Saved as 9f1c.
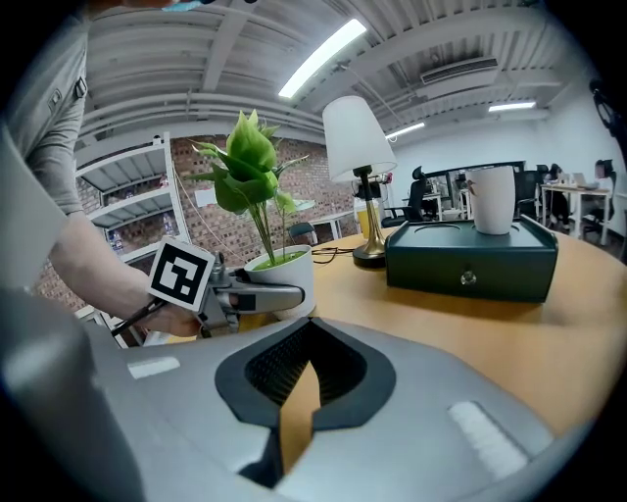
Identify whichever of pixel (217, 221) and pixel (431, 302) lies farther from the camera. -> The more distant is pixel (217, 221).
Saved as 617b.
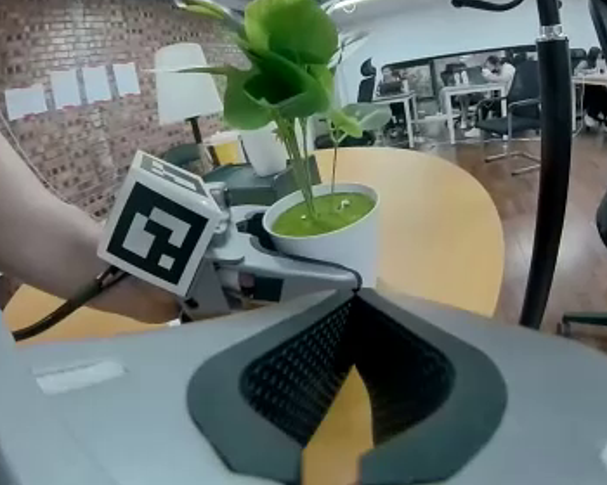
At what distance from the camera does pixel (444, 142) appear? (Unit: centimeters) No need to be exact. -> Pixel (444, 142) sits about 301 cm away.
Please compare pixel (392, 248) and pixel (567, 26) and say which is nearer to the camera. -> Looks like pixel (392, 248).
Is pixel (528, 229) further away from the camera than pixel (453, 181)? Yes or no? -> yes
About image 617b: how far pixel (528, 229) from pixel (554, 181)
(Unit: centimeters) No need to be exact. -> Approximately 134 cm.
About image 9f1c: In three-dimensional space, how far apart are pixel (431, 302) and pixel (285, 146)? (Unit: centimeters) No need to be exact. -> It's about 294 cm.
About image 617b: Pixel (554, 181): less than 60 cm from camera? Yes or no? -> yes
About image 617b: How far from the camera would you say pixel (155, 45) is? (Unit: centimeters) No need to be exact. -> Depth: 199 cm.
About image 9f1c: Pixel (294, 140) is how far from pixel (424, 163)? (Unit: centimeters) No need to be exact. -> ~375 cm
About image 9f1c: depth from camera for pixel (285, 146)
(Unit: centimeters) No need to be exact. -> It's roughly 236 cm from the lens.
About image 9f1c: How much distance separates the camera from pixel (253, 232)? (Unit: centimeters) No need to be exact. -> It's roughly 206 cm from the lens.
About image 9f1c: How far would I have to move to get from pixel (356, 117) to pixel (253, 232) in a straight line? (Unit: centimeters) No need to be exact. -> That's roughly 204 cm.
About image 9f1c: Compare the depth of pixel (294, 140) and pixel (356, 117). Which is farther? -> Pixel (294, 140) is the more distant one.
